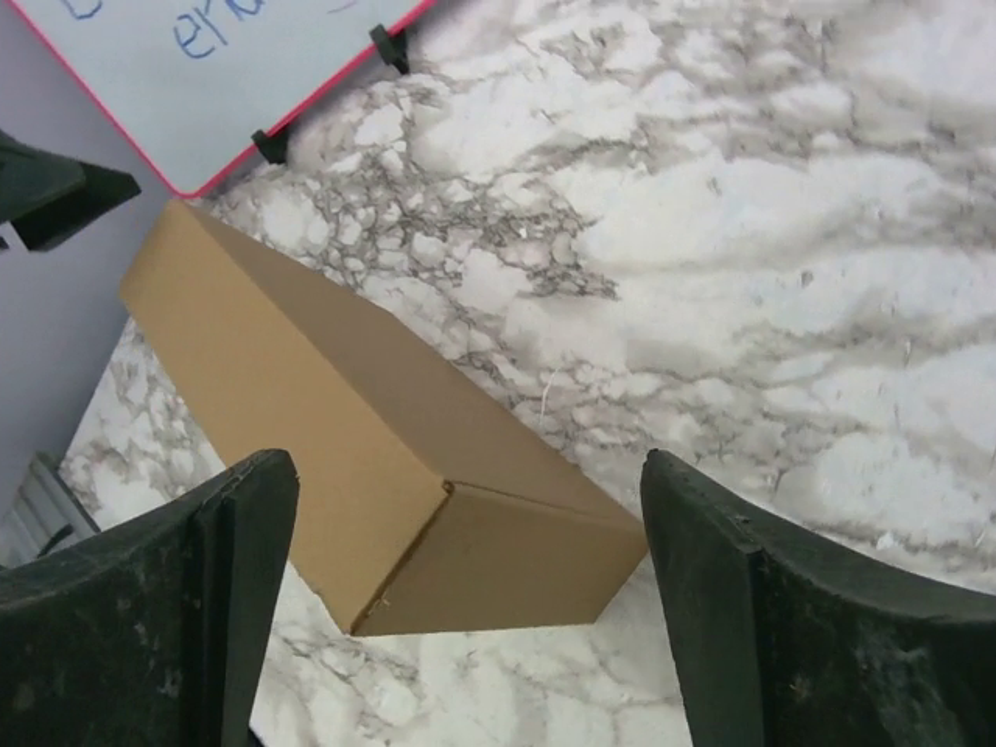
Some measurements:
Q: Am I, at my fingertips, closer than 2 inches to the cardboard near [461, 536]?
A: No.
